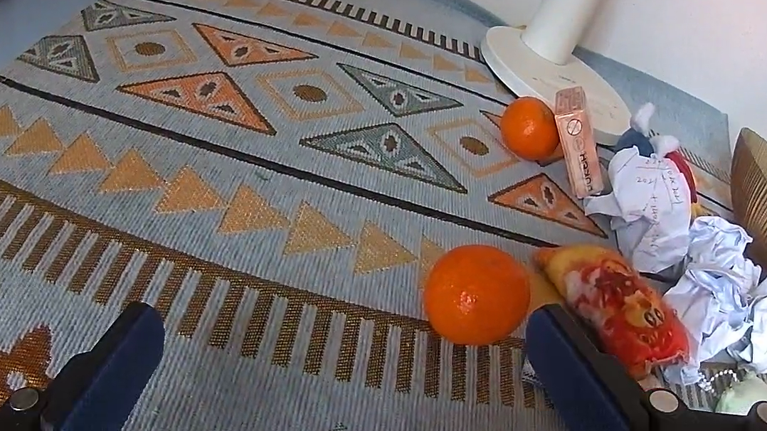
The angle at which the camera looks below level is 45 degrees.
